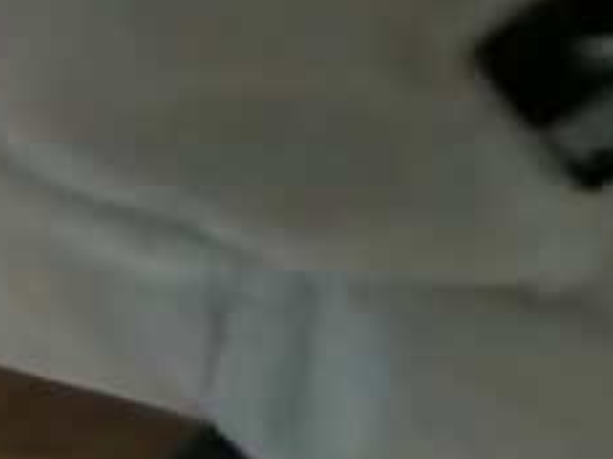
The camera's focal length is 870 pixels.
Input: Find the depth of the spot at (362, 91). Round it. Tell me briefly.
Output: 8 cm, roughly.
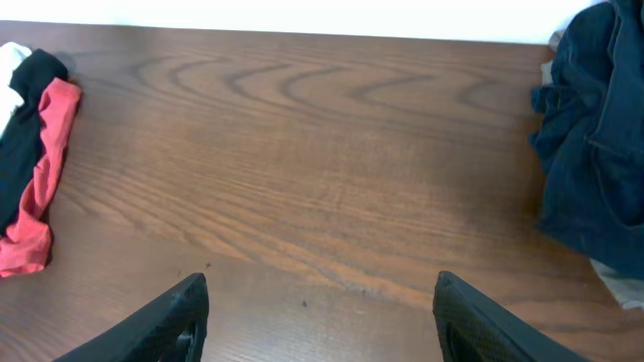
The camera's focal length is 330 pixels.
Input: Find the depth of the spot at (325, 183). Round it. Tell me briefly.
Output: 39 cm, roughly.
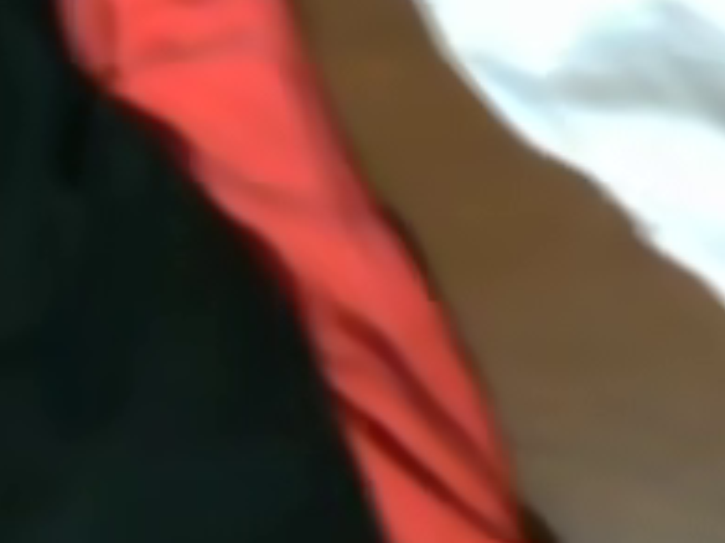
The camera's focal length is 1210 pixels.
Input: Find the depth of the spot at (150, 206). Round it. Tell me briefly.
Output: 39 cm, roughly.
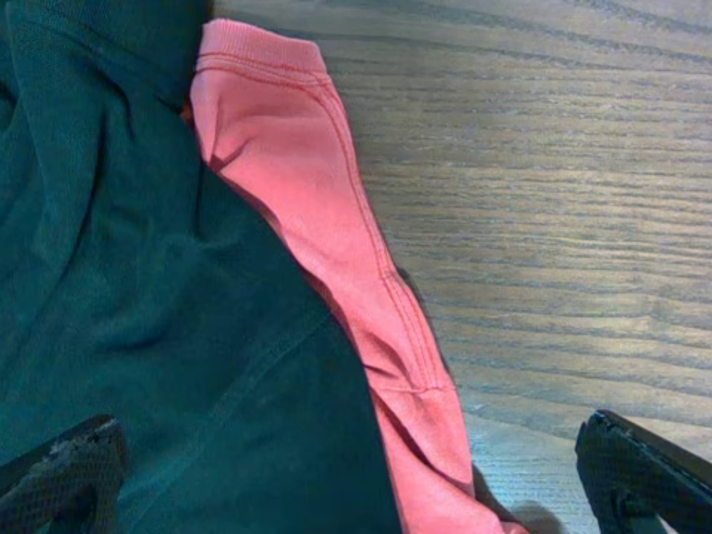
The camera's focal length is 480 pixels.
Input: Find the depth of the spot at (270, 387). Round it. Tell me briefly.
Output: 22 cm, roughly.
